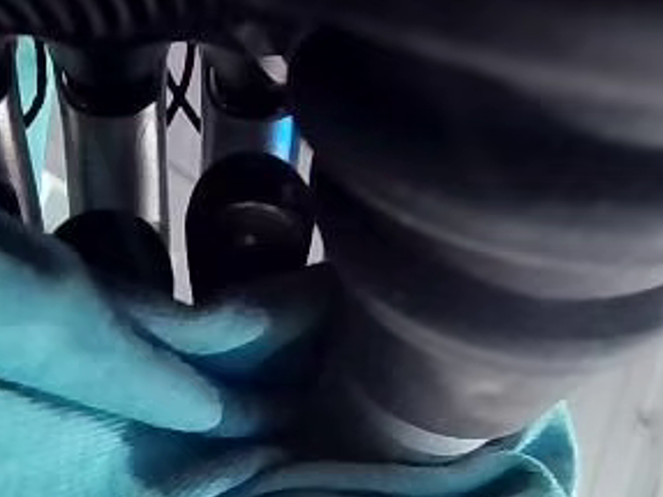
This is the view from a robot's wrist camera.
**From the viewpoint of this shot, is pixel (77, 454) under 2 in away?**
No

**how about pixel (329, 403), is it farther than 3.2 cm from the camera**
Yes

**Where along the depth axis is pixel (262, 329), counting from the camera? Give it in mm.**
75 mm

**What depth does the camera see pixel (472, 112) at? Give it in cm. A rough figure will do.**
6 cm

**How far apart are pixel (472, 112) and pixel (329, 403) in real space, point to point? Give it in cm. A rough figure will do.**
3 cm

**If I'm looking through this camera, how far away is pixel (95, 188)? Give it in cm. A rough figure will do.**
12 cm

